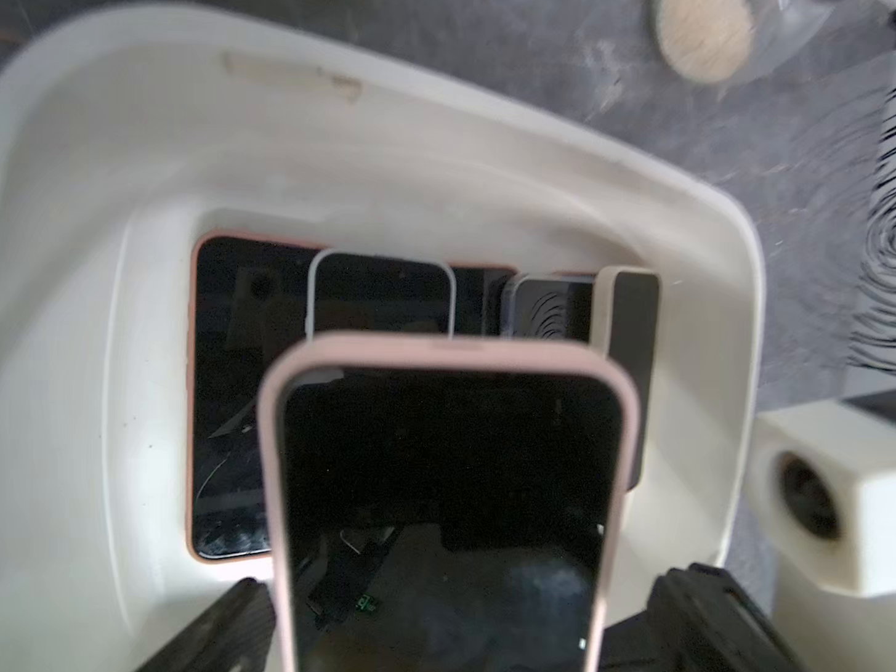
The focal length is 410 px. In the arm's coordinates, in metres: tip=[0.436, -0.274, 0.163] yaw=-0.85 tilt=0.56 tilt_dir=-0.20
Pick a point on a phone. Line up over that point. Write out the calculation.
Phone: pixel (625, 307)
Where the gripper would land: (337, 423)
Offset right in the picture ≈ 0.172 m
Offset up in the picture ≈ 0.058 m
Picture right, in the arm's axes = (cos(yaw), sin(yaw)) = (cos(-0.85), sin(-0.85)) = (0.660, -0.751)
Picture up, in the arm's axes = (-sin(yaw), cos(yaw)) = (0.751, 0.660)
Move = offset right · picture right + offset up · picture up = 0.172 · (0.660, -0.751) + 0.058 · (0.751, 0.660) = (0.157, -0.091) m
Goal = tip + move = (0.436, -0.274) + (0.157, -0.091) = (0.593, -0.365) m
Length of the move = √(0.157² + (-0.091)²) = 0.181 m
Lined up to begin with (within 0.02 m)? 0.181 ≥ 0.02, so no
